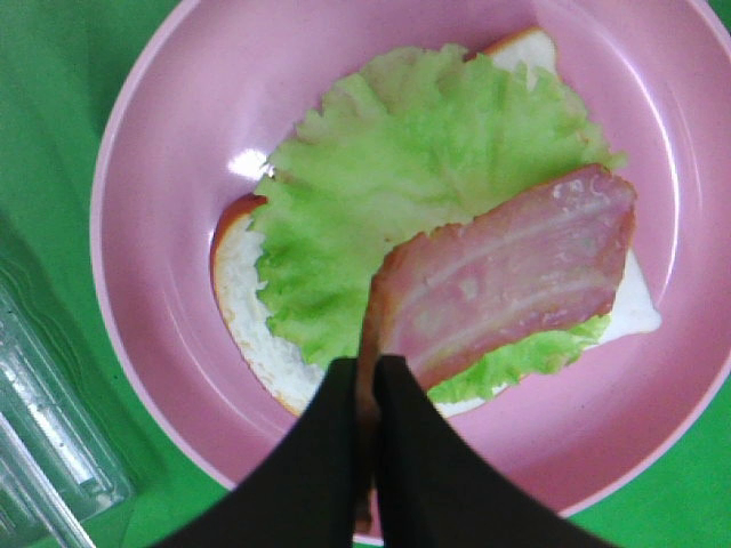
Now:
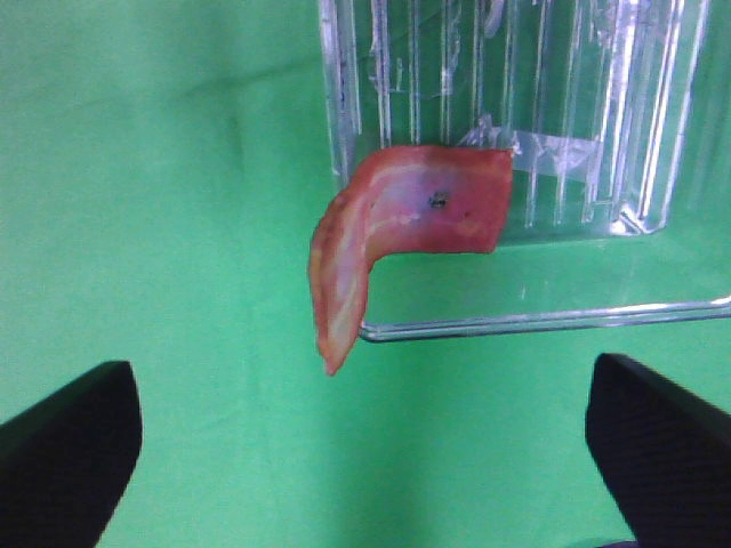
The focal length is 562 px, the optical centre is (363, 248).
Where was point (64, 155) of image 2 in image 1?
out of view
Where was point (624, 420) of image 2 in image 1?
on the gripper
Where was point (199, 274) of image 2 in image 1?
out of view
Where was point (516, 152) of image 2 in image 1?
out of view
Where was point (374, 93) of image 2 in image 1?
out of view
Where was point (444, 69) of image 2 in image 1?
out of view
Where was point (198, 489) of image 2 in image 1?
out of view
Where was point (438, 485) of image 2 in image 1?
out of view
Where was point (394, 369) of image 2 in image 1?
out of view
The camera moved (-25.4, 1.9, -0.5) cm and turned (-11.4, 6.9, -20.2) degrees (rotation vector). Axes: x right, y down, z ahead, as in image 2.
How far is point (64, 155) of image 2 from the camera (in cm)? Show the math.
In image 1: out of view, so can't triangulate
Depth by eye ≈ 20.9 cm
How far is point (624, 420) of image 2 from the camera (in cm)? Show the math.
In image 1: it moves with the camera, so can't triangulate
Depth by eye ≈ 10.7 cm
